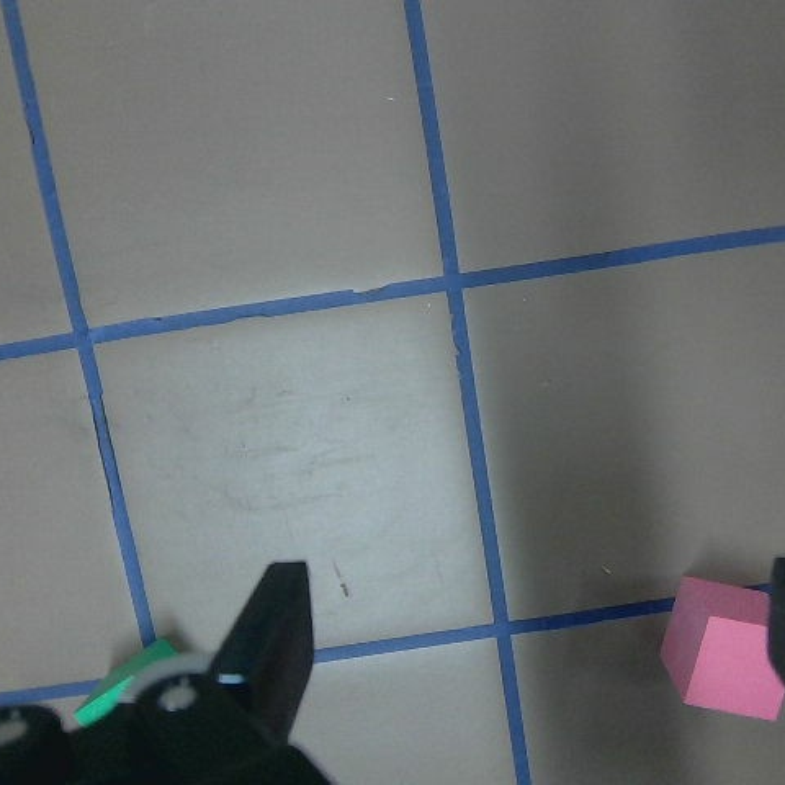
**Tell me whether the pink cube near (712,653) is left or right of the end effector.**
right

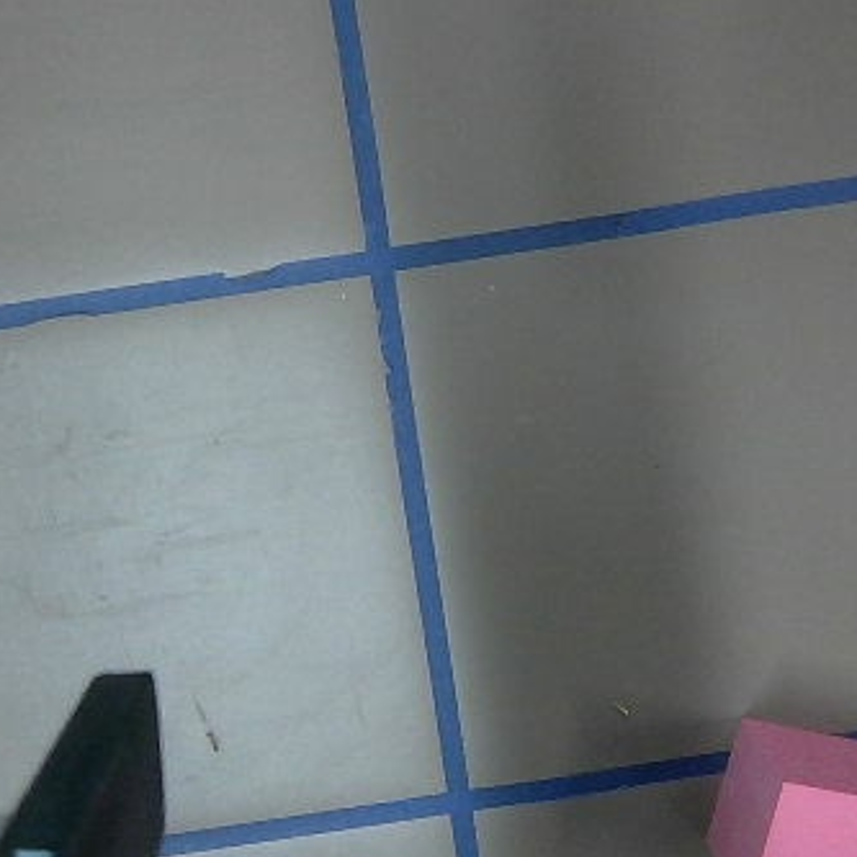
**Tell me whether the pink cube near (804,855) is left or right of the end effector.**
right

